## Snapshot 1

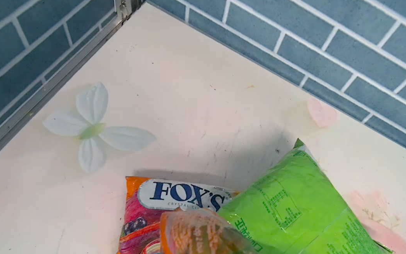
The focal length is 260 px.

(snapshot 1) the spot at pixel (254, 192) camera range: 225 millimetres
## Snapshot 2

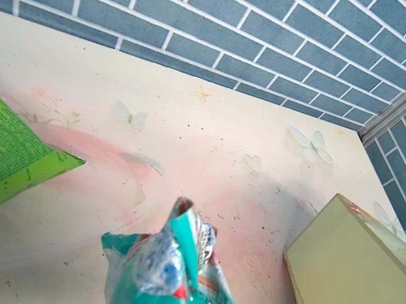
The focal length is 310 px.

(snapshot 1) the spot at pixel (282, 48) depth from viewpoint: 420 millimetres
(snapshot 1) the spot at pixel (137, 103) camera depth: 365 millimetres
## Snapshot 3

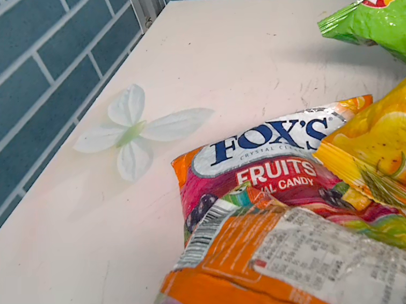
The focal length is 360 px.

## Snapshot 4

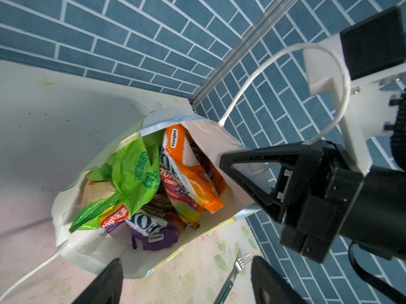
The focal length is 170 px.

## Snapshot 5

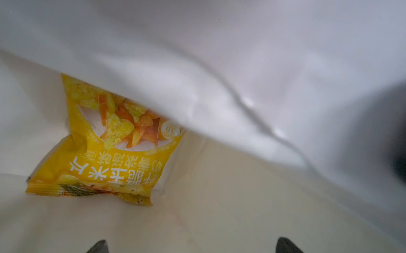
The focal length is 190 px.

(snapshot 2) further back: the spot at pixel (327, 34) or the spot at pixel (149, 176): The spot at pixel (327, 34)
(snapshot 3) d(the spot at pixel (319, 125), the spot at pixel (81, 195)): 181 millimetres
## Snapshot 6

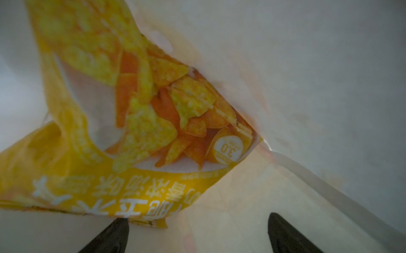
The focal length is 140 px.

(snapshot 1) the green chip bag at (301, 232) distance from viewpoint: 204 millimetres
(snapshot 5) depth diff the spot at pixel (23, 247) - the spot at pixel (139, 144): -90 millimetres
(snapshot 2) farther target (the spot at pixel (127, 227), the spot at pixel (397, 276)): The spot at pixel (127, 227)
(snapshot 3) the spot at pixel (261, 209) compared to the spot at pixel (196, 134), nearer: The spot at pixel (261, 209)
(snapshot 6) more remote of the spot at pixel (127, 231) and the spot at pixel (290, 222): The spot at pixel (290, 222)
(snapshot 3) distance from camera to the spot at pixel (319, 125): 212 millimetres
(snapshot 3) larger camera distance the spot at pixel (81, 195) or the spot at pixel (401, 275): The spot at pixel (81, 195)
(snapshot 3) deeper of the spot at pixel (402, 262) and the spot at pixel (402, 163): The spot at pixel (402, 163)
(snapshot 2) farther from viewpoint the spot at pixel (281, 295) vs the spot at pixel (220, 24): The spot at pixel (220, 24)
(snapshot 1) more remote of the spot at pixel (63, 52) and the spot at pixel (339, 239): The spot at pixel (63, 52)
